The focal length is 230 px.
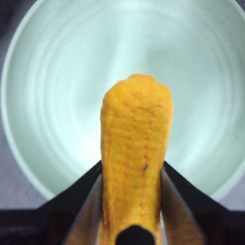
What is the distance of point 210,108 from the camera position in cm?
19.8

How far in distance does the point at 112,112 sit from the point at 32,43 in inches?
4.05

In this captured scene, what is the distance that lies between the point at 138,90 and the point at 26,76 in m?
0.110

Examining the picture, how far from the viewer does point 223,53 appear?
0.596 ft

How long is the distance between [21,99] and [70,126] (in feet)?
0.141

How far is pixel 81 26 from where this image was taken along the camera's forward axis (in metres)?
0.174

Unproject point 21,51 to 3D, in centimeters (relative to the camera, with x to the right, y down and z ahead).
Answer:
(-7.0, -4.9, 16.3)

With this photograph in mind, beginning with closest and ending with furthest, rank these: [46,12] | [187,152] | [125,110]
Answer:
[125,110] → [46,12] → [187,152]

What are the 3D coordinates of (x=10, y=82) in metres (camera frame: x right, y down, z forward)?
(-0.079, -0.028, 0.167)

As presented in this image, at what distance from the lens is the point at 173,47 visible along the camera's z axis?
184 mm

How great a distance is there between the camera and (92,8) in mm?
168

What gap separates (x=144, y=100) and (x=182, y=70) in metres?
0.105

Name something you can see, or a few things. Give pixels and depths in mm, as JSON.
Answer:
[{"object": "corn", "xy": [135, 154], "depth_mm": 99}, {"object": "plate", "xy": [209, 67], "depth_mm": 188}]

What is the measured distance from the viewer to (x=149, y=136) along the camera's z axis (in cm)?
9.9

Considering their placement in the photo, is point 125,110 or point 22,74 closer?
point 125,110

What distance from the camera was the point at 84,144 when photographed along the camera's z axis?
0.202 meters

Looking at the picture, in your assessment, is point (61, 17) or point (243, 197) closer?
point (61, 17)

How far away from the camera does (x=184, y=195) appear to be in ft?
0.296
